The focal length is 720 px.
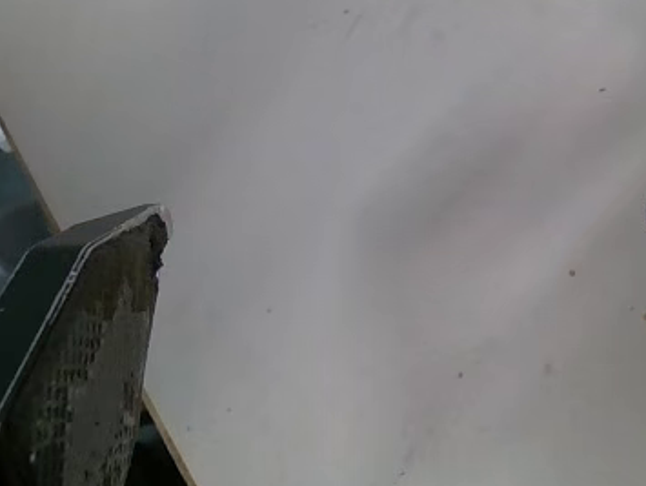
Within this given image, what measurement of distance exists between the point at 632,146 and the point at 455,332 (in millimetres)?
54

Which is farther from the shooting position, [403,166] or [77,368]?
[403,166]

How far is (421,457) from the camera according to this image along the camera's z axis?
0.476 feet

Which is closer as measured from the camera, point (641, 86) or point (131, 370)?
point (131, 370)

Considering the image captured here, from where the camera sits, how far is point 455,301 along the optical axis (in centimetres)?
15.3

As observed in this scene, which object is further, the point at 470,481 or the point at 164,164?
the point at 164,164

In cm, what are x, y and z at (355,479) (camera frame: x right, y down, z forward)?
(0.7, 4.8, 15.0)

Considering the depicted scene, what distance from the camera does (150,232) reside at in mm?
100

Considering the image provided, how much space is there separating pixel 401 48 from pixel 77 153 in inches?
4.35

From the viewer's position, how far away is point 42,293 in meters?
0.07

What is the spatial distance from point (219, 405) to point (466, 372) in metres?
0.06

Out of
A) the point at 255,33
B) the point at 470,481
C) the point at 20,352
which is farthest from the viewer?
the point at 255,33

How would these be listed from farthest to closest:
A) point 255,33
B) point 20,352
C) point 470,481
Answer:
point 255,33 → point 470,481 → point 20,352

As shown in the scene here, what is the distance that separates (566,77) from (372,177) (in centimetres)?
5.1

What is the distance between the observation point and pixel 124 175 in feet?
0.71

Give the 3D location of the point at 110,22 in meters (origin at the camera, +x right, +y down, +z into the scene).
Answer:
(-0.073, -0.075, 0.245)

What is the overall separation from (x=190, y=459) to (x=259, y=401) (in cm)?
2.2

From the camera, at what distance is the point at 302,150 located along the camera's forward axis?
0.610 ft

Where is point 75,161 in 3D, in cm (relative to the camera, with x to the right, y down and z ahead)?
(-7.7, -2.6, 22.8)

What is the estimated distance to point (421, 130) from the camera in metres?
0.17

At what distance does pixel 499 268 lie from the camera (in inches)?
5.94

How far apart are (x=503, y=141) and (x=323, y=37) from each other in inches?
2.53

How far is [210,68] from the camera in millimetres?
213
